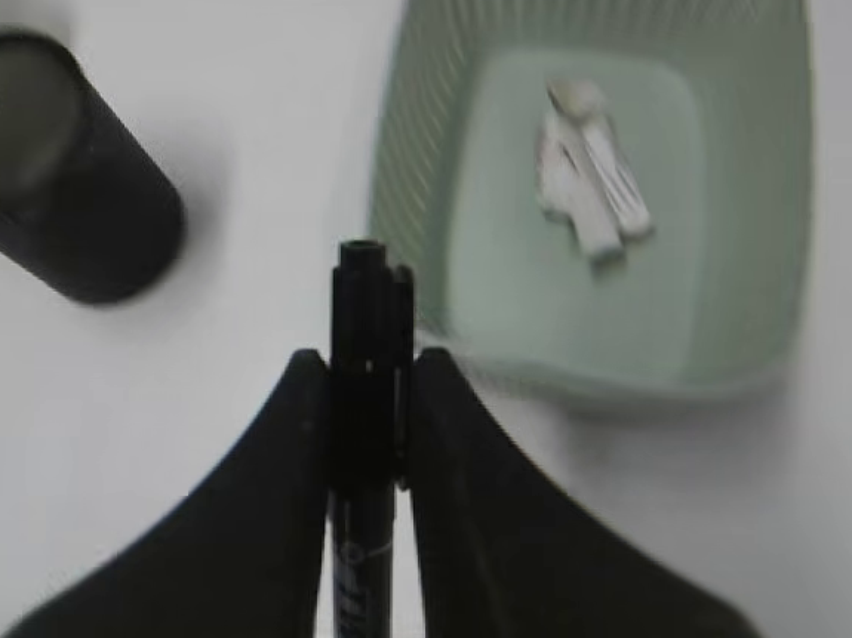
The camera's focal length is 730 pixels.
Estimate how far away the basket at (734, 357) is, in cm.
27.3
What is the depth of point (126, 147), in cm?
32.7
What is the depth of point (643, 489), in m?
0.29
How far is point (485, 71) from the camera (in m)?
0.35
